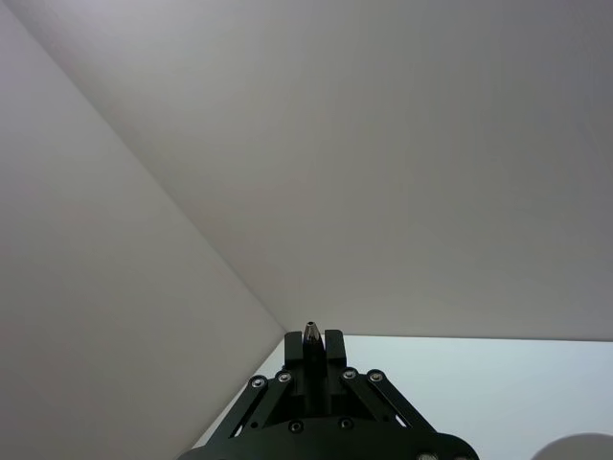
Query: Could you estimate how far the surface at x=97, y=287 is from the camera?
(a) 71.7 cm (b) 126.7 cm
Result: (a) 71.7 cm
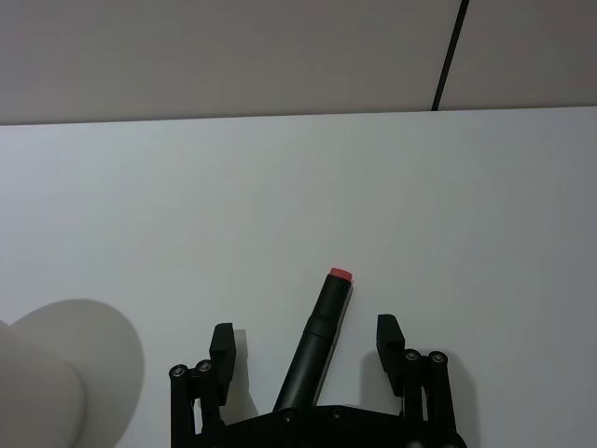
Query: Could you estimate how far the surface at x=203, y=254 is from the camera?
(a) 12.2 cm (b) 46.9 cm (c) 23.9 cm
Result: (c) 23.9 cm
